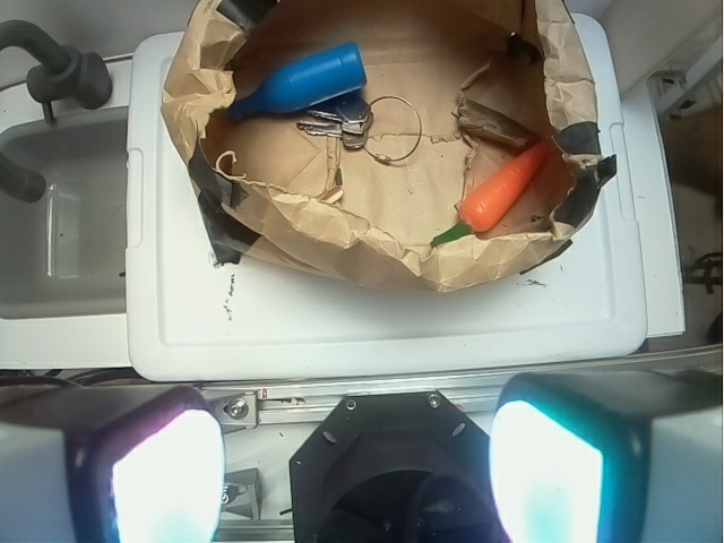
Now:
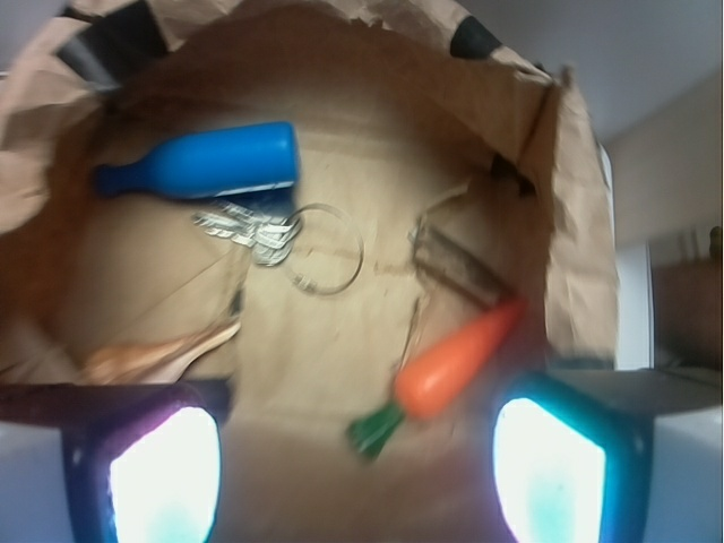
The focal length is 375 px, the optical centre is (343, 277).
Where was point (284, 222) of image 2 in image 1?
[360, 116]
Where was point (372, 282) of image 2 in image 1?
[431, 149]
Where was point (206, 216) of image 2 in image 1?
[306, 122]
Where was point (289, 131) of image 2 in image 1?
[355, 48]
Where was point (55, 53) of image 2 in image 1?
[216, 9]
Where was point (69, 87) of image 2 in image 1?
[230, 29]
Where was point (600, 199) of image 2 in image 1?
[569, 28]
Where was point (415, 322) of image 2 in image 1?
[467, 173]
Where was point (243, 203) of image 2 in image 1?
[329, 109]
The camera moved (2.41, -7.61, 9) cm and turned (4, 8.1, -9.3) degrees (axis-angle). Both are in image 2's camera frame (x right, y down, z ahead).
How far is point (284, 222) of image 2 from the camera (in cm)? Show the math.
In image 1: (360, 116)
Lens distortion: small
Corrected for the turn = (360, 116) rotated by (-4, -8.1, 9.3) degrees = (330, 147)
Disparity in y = 147 - 222 = -75 px
Pixels from centre = 147 - 277 = -130 px
Depth = (focal length · move down - pixels from centre · move ahead) / disparity = (375 · (-7.61) - (-130) · 9) / (-75) = (-2853.75 - (-1170)) / (-75) = -1683.75 / (-75) = 22.4 cm
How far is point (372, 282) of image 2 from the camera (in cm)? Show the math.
In image 1: (431, 149)
Lens distortion: small
Corrected for the turn = (431, 149) rotated by (-4, -8.1, 9.3) degrees = (392, 191)
Disparity in y = 191 - 282 = -91 px
Pixels from centre = 191 - 277 = -86 px
Depth = (focal length · move down - pixels from centre · move ahead) / disparity = (375 · (-7.61) - (-86) · 9) / (-91) = (-2853.75 - (-774)) / (-91) = -2079.75 / (-91) = 22.9 cm
